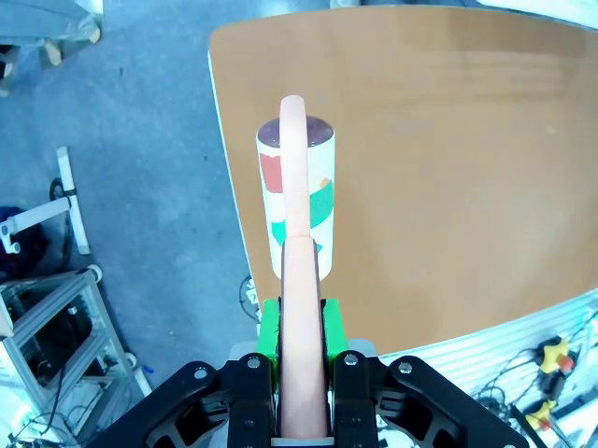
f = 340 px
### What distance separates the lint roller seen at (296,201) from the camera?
14.4 centimetres

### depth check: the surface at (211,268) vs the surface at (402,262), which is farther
the surface at (211,268)

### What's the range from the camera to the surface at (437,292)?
55.8 centimetres

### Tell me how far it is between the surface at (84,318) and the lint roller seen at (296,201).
153.6 centimetres

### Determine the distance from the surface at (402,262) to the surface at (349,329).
14.8 centimetres

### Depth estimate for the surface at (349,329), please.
57.1 centimetres

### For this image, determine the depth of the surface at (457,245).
53.5 centimetres

